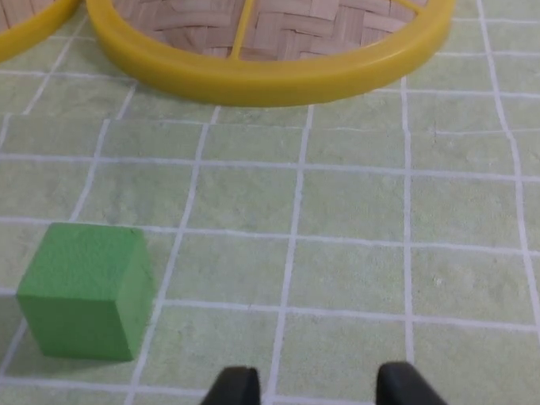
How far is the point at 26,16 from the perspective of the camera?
41.8 centimetres

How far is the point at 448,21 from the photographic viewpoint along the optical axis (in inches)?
16.11

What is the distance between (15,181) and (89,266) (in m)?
0.11

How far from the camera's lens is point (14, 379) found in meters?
0.25

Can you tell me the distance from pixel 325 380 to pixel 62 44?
273 mm

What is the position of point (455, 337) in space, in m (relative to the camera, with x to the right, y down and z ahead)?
(0.068, 0.049, 0.259)

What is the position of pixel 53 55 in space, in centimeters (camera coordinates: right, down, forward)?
(-12.3, -8.3, 41.6)

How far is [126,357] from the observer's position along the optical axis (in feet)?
0.83

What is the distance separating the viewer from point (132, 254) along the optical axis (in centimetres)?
24.9

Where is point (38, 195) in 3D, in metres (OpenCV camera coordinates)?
(-0.104, -0.003, 0.326)

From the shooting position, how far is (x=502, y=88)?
14.96 inches

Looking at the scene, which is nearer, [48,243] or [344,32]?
[48,243]

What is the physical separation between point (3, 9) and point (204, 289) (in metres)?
0.22

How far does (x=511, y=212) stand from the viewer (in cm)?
30.7

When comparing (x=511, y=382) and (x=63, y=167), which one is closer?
(x=511, y=382)

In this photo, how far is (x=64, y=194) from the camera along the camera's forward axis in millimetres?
325

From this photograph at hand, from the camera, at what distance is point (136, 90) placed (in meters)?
0.39

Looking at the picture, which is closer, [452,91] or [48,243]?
[48,243]

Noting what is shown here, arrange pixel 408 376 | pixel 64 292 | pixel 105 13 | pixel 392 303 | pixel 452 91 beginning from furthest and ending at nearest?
pixel 105 13, pixel 452 91, pixel 392 303, pixel 64 292, pixel 408 376

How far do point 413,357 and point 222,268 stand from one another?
8.4 centimetres

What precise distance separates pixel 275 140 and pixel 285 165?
0.058 feet

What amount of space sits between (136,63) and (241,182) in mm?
108

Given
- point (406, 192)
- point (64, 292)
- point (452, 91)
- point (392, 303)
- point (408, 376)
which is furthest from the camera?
point (452, 91)
